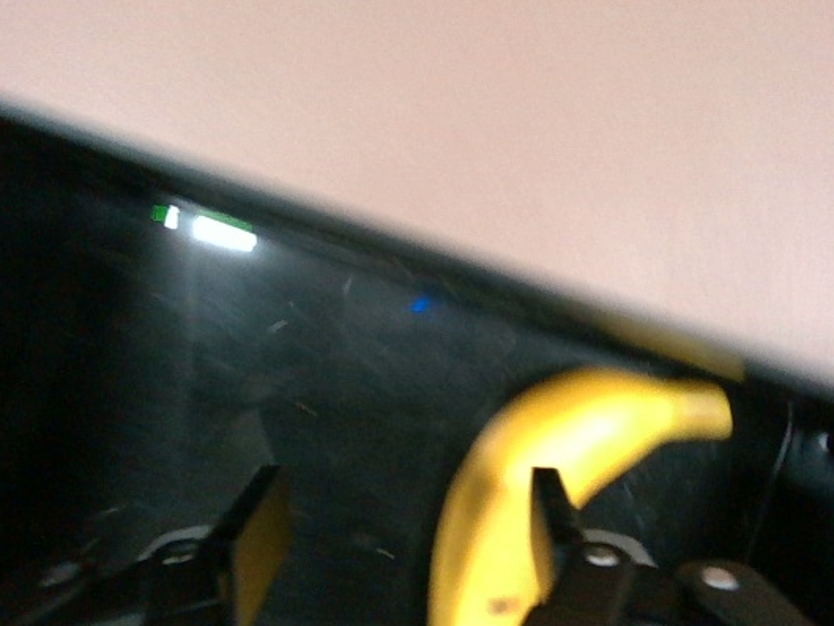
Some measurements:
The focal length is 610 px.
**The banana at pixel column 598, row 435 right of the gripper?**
Yes

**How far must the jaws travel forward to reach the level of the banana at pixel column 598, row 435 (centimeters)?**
Approximately 5.1 cm

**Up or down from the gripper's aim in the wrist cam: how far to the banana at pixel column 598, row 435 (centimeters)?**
Up: 0.5 cm

